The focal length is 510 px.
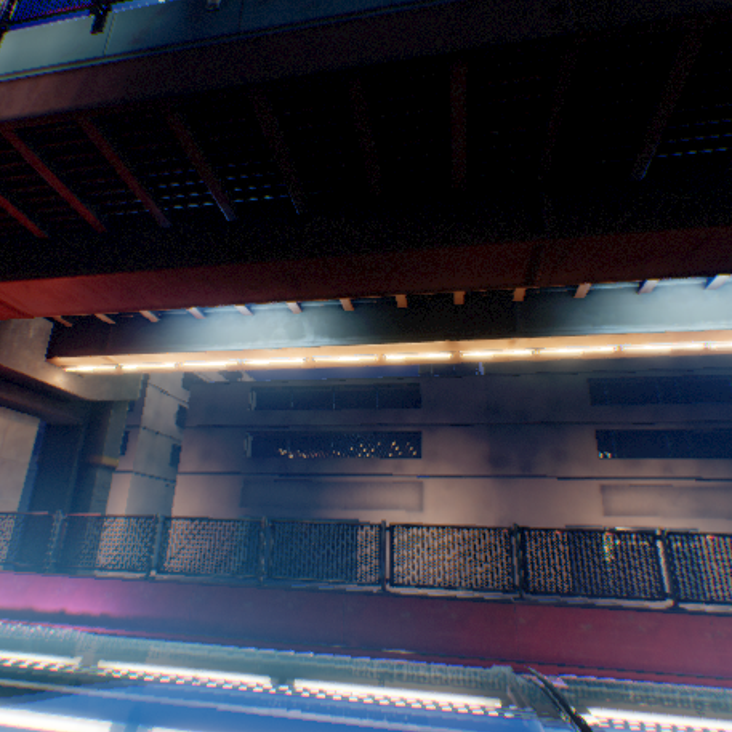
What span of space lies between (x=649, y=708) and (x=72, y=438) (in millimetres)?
22812

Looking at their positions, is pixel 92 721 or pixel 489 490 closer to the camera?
pixel 92 721

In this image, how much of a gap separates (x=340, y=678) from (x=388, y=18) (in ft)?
32.1

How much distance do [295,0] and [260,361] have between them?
11.2 metres

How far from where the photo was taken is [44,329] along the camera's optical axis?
18103mm

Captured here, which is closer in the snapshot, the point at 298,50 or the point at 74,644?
the point at 74,644

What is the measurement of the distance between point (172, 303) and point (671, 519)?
1069 inches

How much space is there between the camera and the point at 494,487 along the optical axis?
97.3ft

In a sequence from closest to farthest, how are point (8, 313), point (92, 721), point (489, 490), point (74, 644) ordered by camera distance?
point (92, 721), point (74, 644), point (8, 313), point (489, 490)

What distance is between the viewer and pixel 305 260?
11376mm

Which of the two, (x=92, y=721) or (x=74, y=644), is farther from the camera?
(x=74, y=644)

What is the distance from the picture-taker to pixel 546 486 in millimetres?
29246

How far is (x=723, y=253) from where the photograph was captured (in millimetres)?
10950

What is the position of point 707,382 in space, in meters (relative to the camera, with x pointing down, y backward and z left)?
(0.82, -30.35, -19.44)

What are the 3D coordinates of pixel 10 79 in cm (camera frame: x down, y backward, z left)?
(-584, -980, 722)

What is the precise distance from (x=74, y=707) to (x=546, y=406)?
2996 cm

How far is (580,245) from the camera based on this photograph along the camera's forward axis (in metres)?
10.7

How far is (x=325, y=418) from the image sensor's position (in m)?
32.5

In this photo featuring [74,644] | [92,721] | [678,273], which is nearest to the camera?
[92,721]

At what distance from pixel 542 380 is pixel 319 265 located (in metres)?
22.9

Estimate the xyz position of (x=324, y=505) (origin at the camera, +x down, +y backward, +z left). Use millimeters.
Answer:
(8292, -31140, 2534)

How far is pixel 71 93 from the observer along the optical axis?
9346 mm

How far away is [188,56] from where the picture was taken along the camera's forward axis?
910 cm
